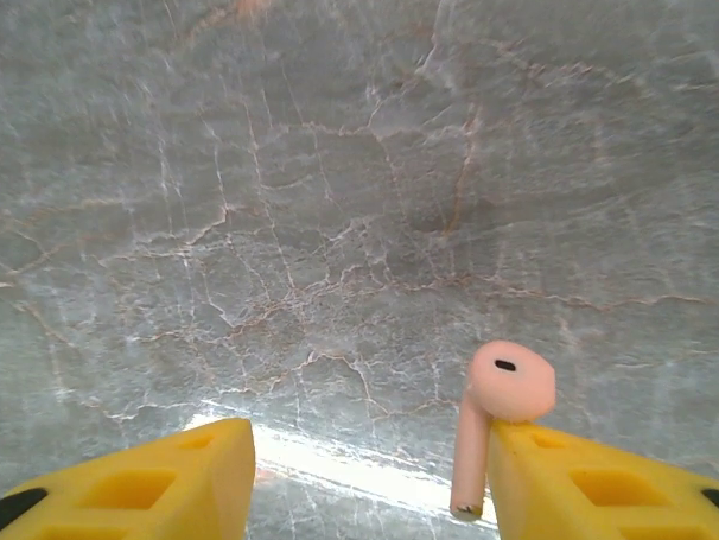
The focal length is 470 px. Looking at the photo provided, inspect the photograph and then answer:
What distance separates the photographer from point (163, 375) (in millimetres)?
174

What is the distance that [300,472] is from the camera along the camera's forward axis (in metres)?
0.167

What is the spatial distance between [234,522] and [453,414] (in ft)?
0.294

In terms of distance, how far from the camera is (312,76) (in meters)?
0.154

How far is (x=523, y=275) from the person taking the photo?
0.480 ft

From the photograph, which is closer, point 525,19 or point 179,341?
point 525,19

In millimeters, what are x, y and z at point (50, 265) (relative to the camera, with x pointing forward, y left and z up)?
(179, 119, 2)

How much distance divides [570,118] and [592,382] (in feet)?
0.272

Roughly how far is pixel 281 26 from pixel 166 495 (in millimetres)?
145

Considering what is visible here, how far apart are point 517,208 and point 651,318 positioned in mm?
53

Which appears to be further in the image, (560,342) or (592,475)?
(560,342)

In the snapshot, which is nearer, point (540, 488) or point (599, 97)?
point (540, 488)

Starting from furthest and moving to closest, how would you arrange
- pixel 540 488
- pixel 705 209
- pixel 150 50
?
pixel 150 50, pixel 705 209, pixel 540 488

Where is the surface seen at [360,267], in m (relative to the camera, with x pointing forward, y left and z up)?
(0.156, 0.000, 0.001)

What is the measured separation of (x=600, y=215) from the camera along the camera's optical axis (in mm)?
140

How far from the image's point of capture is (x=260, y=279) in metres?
0.163

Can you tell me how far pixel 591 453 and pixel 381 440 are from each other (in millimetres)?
97

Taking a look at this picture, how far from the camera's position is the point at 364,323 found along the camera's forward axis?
0.157 metres

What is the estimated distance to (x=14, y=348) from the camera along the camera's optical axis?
0.185 m

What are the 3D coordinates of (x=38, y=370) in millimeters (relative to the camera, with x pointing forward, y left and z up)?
(184, 127, -40)

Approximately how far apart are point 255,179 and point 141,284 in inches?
2.31

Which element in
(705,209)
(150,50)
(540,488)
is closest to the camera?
(540,488)

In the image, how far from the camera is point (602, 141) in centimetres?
13.8
